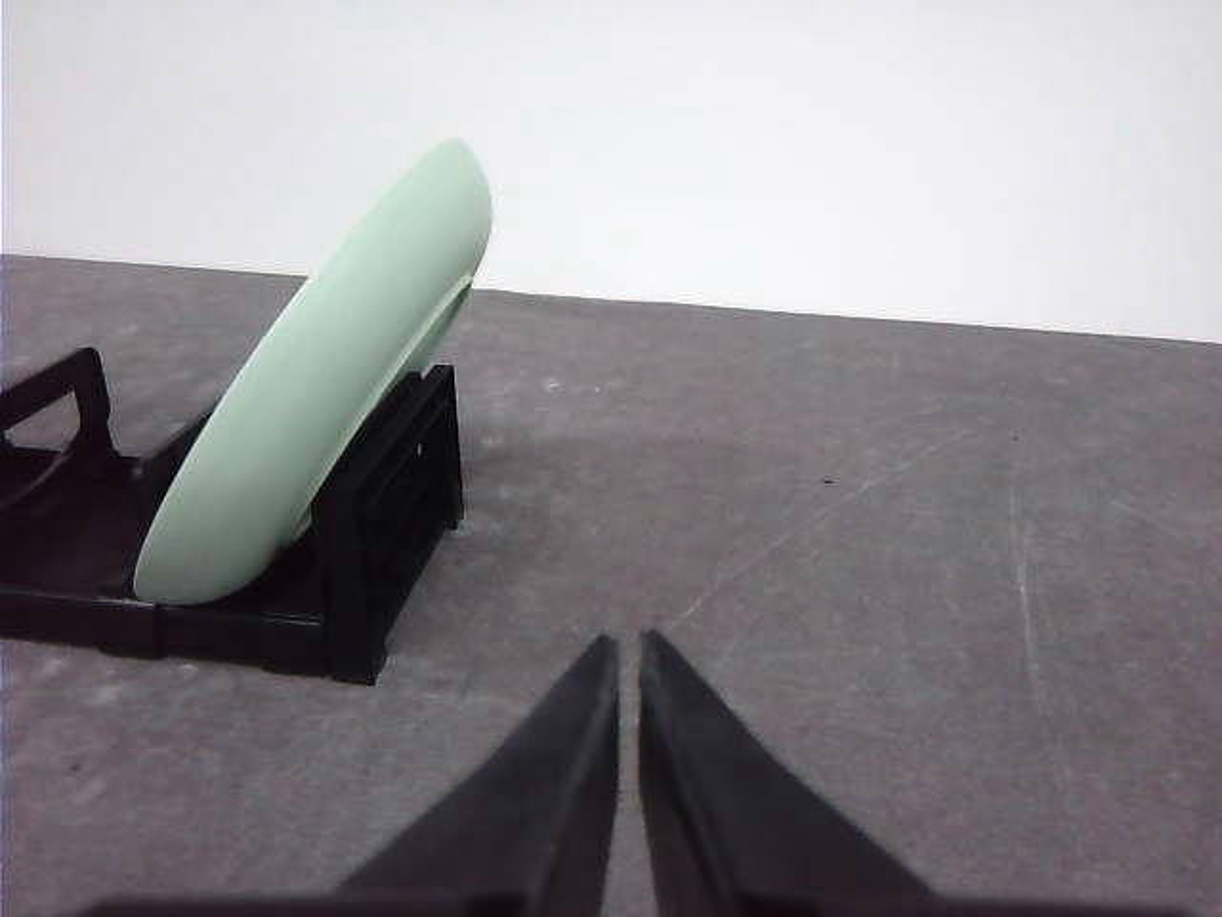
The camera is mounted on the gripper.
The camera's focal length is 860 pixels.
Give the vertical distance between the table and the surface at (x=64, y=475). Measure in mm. approximately 21 millimetres
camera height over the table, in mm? approximately 222 millimetres
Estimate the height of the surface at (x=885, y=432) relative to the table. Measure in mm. approximately 0 millimetres
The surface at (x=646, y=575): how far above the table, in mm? approximately 0 millimetres
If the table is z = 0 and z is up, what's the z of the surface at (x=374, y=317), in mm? approximately 140 millimetres
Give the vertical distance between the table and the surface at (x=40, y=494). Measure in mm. approximately 20 millimetres
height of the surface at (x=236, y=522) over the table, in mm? approximately 85 millimetres
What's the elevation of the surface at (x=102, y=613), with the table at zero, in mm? approximately 17 millimetres
